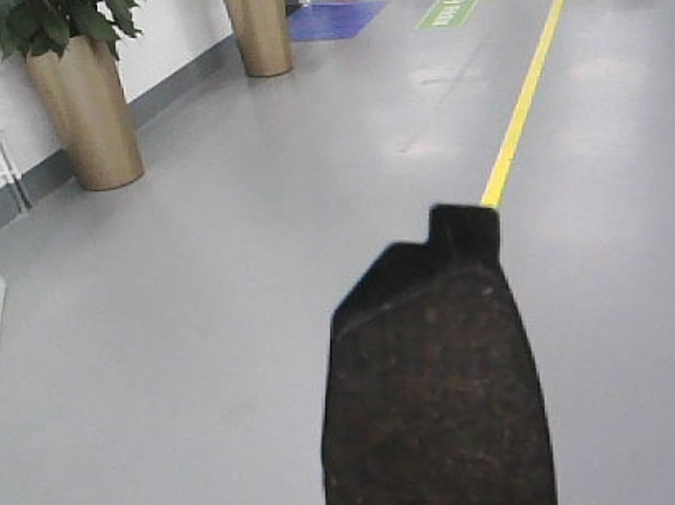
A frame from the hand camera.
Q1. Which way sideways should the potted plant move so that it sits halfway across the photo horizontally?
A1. Right.

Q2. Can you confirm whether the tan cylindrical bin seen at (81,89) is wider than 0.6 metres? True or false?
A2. False.

